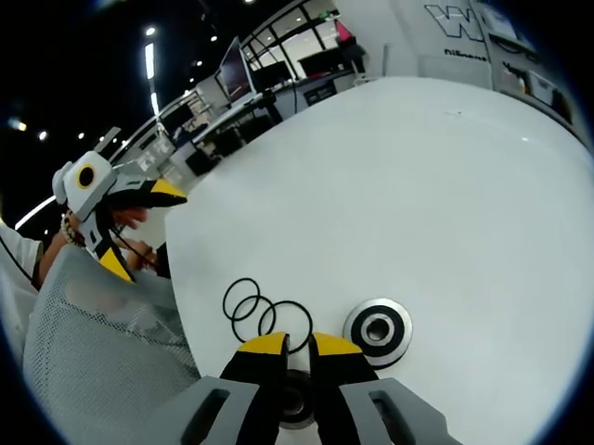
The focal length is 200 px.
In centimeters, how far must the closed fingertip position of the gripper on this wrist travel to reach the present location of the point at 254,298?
6.1

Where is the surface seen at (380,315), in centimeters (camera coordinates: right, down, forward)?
(4.7, 4.6, 9.9)

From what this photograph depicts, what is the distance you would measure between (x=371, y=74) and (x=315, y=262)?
2.365m

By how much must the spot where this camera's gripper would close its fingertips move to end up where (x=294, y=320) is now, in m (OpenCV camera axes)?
(-0.008, 0.002, 0.014)

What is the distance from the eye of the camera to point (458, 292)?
0.100 m

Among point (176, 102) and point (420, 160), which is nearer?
point (420, 160)

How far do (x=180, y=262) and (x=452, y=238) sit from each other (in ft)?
1.096

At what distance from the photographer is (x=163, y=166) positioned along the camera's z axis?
3.960 meters

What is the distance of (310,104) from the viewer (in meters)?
1.699

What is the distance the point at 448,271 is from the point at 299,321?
0.119 metres

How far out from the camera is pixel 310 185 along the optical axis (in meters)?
0.246

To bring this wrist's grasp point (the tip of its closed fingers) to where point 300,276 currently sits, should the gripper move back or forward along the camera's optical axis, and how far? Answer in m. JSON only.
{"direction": "forward", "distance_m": 0.039}

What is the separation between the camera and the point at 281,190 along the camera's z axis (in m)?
0.265

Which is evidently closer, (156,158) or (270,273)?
(270,273)

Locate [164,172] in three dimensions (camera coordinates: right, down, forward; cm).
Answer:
(-351.7, -164.6, 405.7)

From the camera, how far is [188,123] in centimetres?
265.7

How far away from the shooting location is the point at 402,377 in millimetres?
84

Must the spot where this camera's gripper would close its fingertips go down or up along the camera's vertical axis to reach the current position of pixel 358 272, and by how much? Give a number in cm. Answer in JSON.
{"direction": "up", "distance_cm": 3.4}

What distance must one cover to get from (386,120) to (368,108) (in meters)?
0.120

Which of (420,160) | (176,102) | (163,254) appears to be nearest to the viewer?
(420,160)

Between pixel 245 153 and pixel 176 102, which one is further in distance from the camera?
pixel 176 102

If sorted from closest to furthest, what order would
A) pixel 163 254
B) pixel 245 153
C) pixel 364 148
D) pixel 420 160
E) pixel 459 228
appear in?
1. pixel 459 228
2. pixel 420 160
3. pixel 364 148
4. pixel 245 153
5. pixel 163 254

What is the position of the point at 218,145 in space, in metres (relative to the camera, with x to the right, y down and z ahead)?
(-1.421, -1.596, 2.977)

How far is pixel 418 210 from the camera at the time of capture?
0.515 feet

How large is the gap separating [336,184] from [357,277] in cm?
12.5

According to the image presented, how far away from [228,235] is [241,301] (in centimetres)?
10.6

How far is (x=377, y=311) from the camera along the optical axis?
0.334 feet
